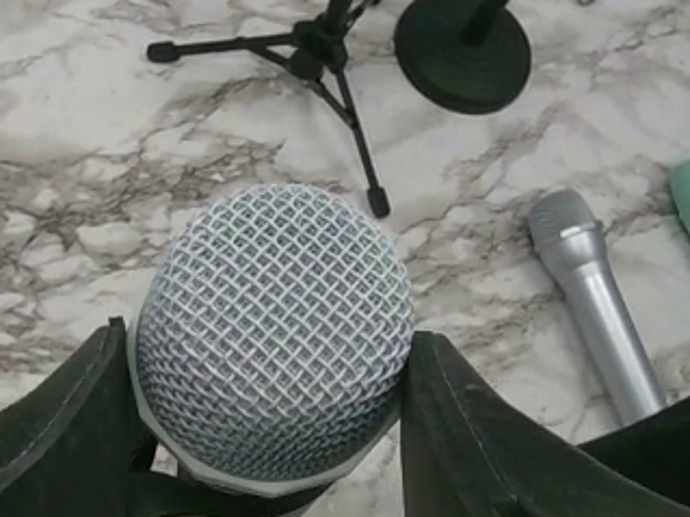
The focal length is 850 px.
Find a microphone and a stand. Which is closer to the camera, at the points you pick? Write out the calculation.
Microphone: pixel (271, 342), depth ≈ 13.1 cm
Stand: pixel (463, 50), depth ≈ 64.0 cm
Compare the depths: 13.1 < 64.0
Answer: microphone
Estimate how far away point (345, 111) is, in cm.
57.4
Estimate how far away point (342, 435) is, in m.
0.132
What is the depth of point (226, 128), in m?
0.585
